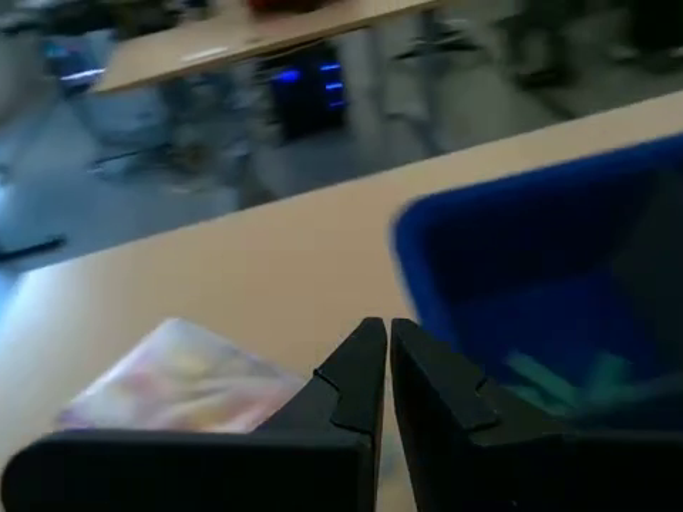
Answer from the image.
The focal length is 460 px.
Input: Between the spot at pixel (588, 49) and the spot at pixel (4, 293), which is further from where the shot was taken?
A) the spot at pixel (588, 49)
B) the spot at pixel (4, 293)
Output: A
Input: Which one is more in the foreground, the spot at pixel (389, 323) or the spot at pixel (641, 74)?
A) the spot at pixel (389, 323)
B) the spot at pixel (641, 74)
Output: A
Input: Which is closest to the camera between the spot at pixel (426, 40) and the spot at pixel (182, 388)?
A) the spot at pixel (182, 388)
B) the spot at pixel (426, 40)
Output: A
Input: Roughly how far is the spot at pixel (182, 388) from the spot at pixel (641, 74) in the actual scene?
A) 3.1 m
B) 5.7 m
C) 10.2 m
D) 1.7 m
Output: A
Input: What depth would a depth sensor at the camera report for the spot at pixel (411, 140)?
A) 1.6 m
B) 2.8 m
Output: B
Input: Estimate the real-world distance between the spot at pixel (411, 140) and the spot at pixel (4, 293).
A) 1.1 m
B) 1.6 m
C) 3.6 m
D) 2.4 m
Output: D
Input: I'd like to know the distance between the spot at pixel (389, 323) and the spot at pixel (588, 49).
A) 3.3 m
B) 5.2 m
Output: A
